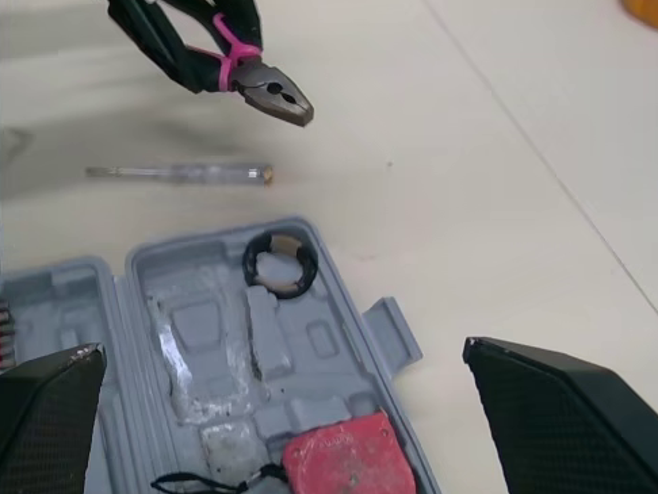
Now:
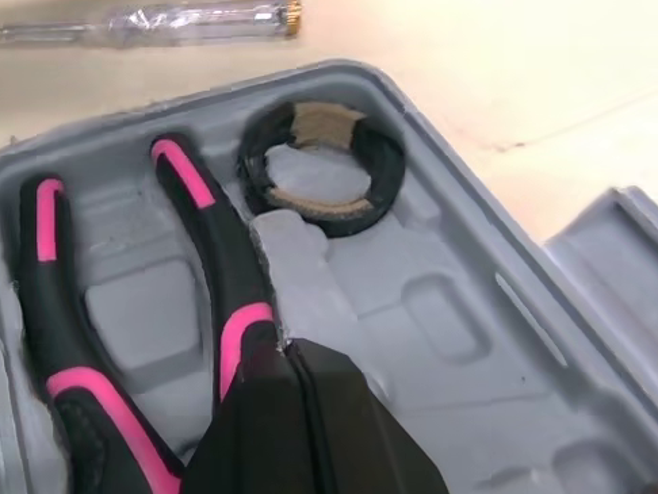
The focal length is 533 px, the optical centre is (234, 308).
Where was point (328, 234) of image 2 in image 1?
[278, 298]
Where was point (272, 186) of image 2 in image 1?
[257, 274]
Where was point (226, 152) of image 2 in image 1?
[238, 254]
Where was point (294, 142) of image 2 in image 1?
[270, 250]
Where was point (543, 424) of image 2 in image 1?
[349, 383]
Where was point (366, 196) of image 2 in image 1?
[297, 283]
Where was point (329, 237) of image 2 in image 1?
[278, 299]
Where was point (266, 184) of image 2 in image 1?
[254, 273]
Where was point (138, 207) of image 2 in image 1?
[196, 276]
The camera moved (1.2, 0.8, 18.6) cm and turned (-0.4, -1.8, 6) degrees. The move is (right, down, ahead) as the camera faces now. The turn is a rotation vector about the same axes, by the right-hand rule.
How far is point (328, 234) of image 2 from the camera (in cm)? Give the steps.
In image 1: (278, 298)
Lens distortion: small
Corrected for the turn = (278, 298) rotated by (0.4, 1.8, -6) degrees = (293, 289)
Shift in y = 289 - 234 = 55 px
Pixels from centre = 289 - 308 = -19 px
Depth = (focal length * move down - pixels from centre * move ahead) / shift = (533 * 0.8 - (-19) * 18.6) / 55 = (426.4 - (-353.4)) / 55 = 779.8 / 55 = 14.2 cm
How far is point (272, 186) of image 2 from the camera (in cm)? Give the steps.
In image 1: (257, 274)
Lens distortion: small
Corrected for the turn = (257, 274) rotated by (0.4, 1.8, -6) degrees = (270, 267)
Shift in y = 267 - 186 = 81 px
Pixels from centre = 267 - 308 = -41 px
Depth = (focal length * move down - pixels from centre * move ahead) / shift = (533 * 0.8 - (-41) * 18.6) / 81 = (426.4 - (-762.6)) / 81 = 1189 / 81 = 14.7 cm
